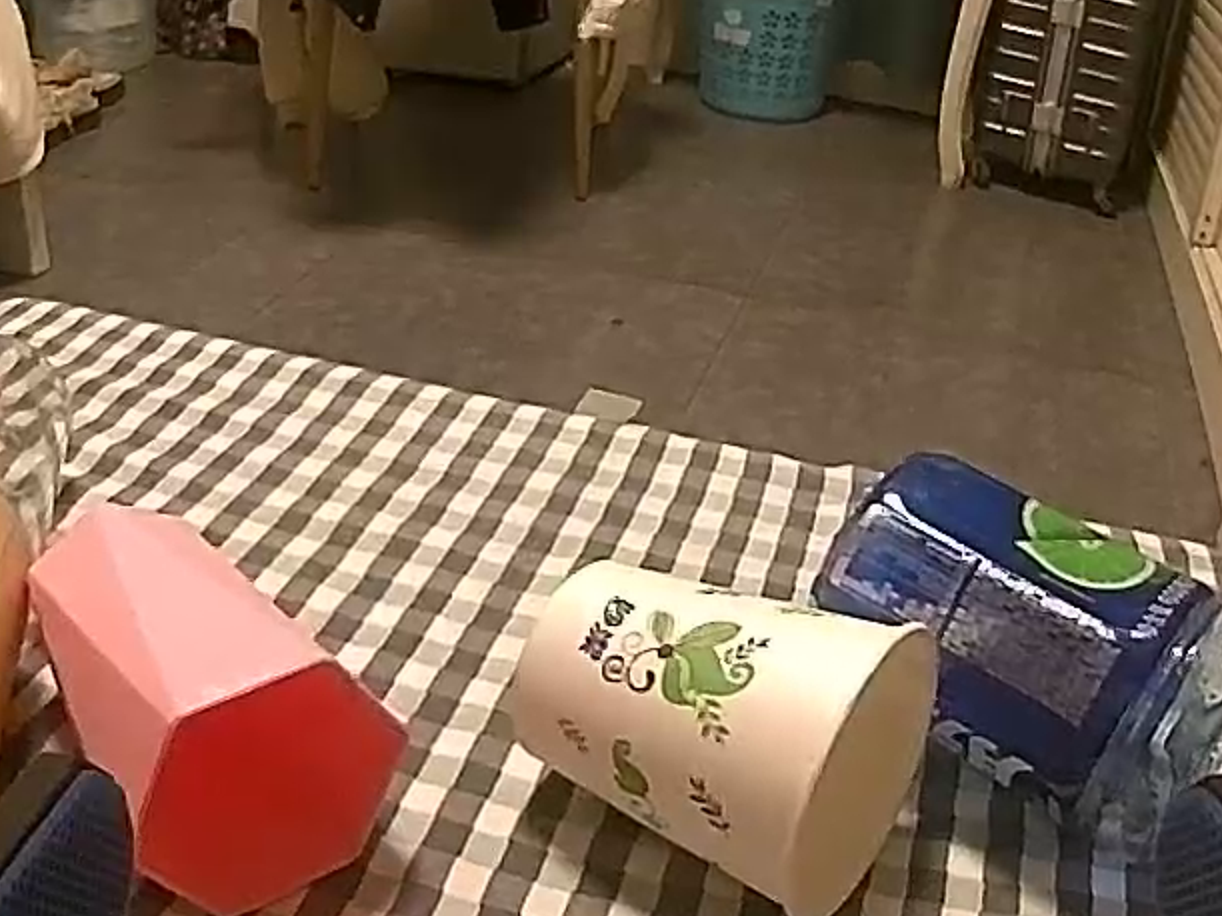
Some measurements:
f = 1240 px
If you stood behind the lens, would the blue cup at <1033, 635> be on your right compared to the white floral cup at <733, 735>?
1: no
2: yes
2: yes
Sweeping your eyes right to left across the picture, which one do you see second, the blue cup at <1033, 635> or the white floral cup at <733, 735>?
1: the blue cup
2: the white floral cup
2: the white floral cup
